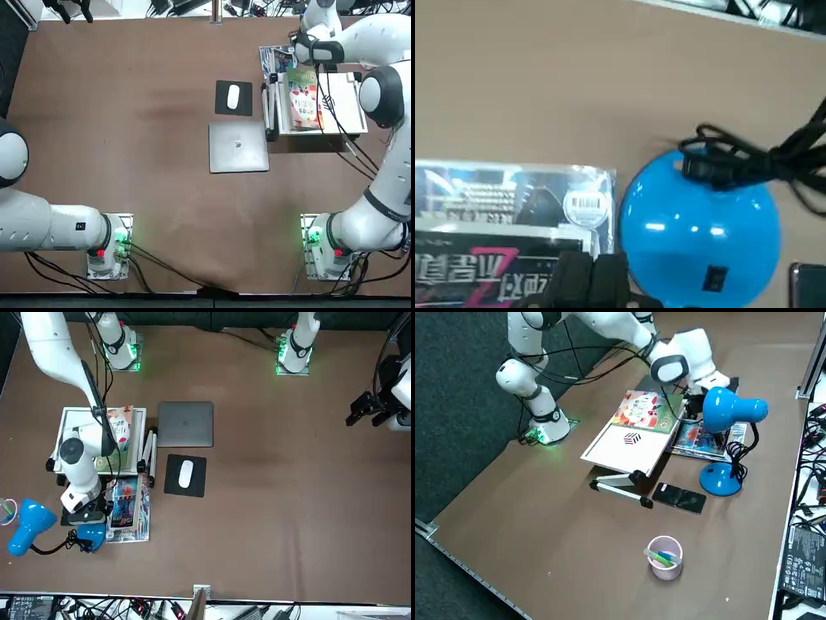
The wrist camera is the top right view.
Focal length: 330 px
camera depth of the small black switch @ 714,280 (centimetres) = 23.5
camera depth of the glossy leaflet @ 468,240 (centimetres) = 21.0
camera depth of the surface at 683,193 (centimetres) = 26.8
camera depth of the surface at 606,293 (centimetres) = 11.1
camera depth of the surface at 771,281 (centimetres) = 27.8
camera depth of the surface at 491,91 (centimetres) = 26.9
